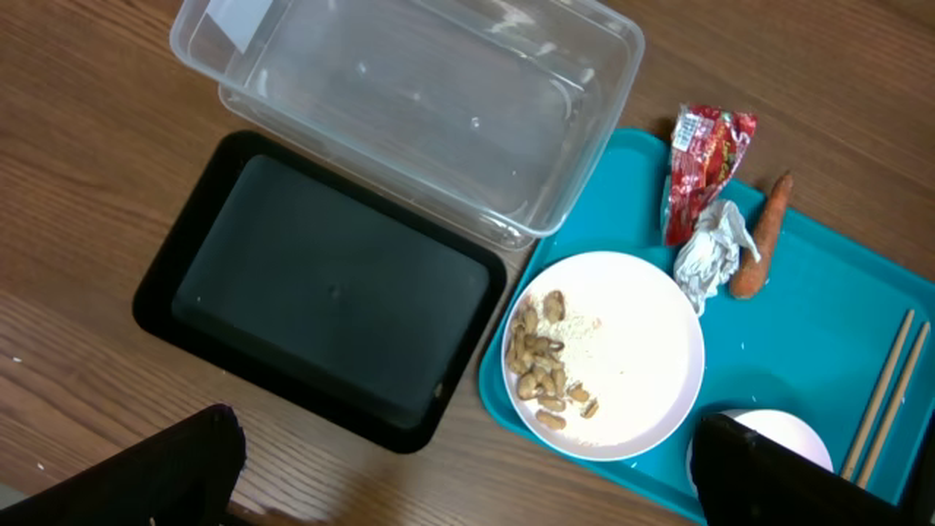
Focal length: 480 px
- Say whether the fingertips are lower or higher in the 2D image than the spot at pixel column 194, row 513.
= Higher.
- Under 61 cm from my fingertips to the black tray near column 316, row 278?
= Yes.
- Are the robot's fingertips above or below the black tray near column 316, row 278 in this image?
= Below.
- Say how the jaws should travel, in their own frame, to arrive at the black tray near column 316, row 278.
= Left by 13.8 cm, down by 12.8 cm and forward by 30.9 cm.
